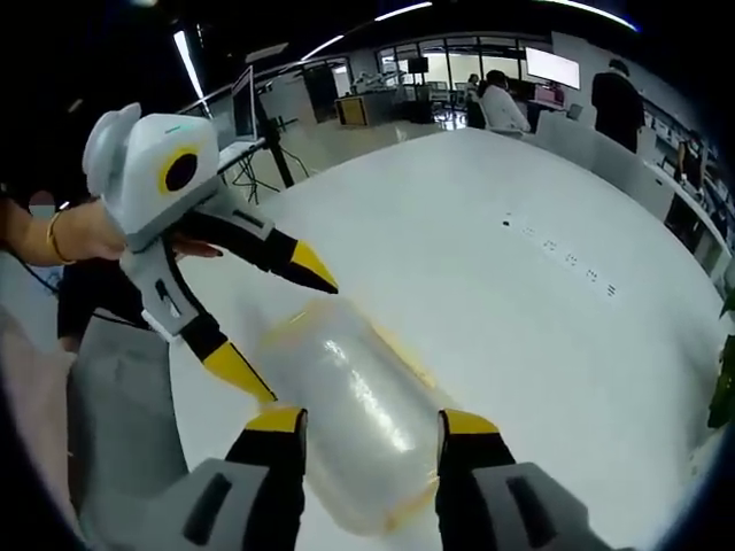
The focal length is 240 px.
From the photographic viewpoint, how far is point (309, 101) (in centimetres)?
414.7

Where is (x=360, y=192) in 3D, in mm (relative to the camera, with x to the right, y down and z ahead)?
(-21, -221, 484)

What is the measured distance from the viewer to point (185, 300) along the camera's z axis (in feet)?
0.366

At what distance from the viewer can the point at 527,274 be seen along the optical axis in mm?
273

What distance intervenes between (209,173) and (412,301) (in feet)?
0.792

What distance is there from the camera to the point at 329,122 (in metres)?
4.672

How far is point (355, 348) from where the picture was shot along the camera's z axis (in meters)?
0.258

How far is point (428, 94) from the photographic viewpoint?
3.527 meters

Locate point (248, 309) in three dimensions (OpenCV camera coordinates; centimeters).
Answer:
(-17.8, 2.0, 32.5)

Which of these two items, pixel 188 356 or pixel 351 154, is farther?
pixel 351 154

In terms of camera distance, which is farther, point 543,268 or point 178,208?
point 543,268

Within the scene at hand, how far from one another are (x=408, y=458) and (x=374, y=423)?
47 mm

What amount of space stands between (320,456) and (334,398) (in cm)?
6.1

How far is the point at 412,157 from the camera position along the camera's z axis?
0.583m

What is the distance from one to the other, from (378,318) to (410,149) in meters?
0.599

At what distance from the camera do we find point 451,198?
1.362 feet

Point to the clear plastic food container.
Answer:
(350, 402)

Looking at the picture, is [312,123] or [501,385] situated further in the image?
[312,123]
